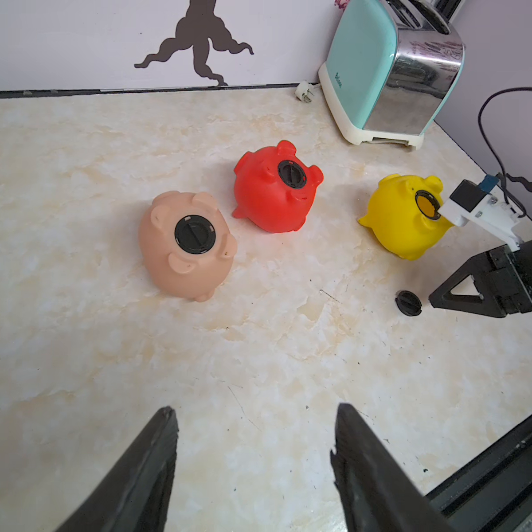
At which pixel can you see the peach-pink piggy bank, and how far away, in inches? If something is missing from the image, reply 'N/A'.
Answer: x=164, y=262, 12 in
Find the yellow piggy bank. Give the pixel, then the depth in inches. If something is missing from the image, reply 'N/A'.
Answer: x=395, y=220, 17 in
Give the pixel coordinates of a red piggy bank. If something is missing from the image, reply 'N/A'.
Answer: x=261, y=202
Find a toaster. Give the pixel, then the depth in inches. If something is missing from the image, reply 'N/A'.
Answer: x=357, y=60, 23 in
